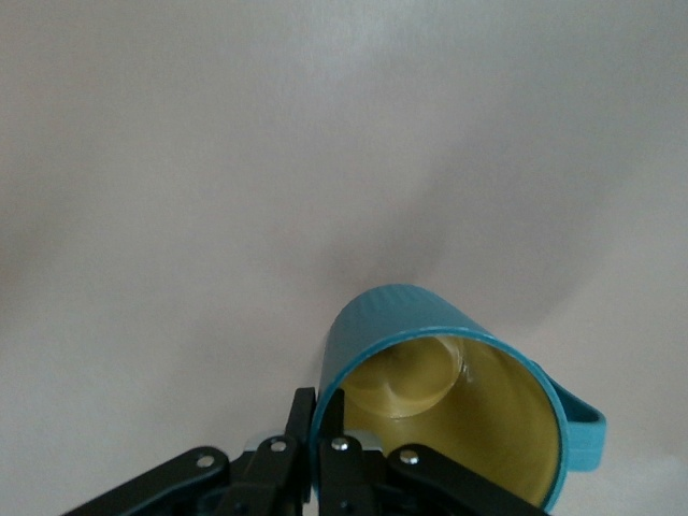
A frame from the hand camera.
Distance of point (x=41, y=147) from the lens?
around 9.0 inches
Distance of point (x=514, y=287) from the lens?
around 9.9 inches
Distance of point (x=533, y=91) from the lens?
around 9.1 inches
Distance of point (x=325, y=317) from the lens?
around 10.0 inches
